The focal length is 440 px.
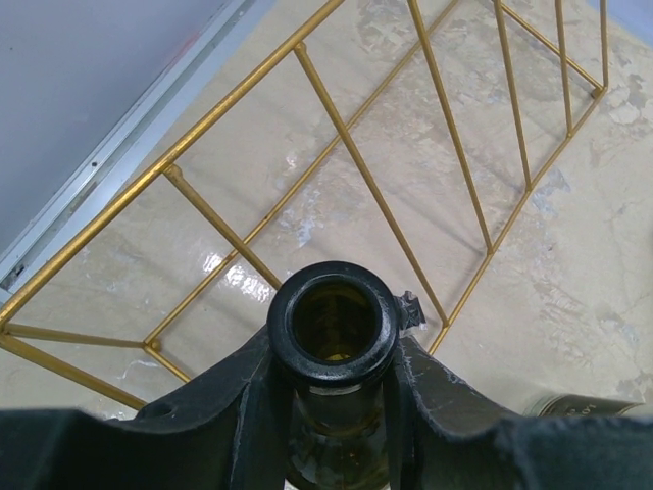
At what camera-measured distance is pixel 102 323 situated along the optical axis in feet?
1.19

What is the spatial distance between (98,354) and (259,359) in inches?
12.23

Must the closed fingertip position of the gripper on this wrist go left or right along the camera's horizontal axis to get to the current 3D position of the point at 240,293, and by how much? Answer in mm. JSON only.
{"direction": "left", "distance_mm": 77}

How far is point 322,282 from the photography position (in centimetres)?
10.5

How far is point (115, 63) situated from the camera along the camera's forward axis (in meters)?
0.40

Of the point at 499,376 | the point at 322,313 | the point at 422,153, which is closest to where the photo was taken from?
the point at 322,313

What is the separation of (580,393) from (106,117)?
518 millimetres

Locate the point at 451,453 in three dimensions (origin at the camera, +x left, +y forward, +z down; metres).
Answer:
(-0.009, 0.031, 0.015)

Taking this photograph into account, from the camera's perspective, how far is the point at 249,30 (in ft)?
1.46

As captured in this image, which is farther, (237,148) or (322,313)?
(237,148)

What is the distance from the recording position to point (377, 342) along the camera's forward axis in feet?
0.33

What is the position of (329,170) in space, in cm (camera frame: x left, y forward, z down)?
(-0.3, 42.0, -7.0)

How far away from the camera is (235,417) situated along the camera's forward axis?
0.223 feet

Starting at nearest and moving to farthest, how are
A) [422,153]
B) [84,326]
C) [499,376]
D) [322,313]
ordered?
[322,313], [84,326], [499,376], [422,153]

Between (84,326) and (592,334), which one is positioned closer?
(84,326)

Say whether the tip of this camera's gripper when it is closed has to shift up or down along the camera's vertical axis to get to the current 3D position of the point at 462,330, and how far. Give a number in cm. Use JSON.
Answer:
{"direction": "down", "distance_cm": 5.4}

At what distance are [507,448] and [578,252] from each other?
1.559 ft

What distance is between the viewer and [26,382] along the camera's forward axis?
347 mm

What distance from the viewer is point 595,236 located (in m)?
0.44

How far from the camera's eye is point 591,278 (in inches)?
16.94

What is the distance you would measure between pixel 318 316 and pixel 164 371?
28.5 cm

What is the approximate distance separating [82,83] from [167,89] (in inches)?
2.99

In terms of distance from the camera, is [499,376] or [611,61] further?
[611,61]

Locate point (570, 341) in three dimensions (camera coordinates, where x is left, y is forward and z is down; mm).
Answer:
(-241, 411, 95)

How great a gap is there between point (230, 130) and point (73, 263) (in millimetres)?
173

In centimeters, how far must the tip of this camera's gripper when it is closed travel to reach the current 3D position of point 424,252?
28.0

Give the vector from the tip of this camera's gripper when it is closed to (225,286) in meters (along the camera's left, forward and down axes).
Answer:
(0.089, 0.233, 0.010)
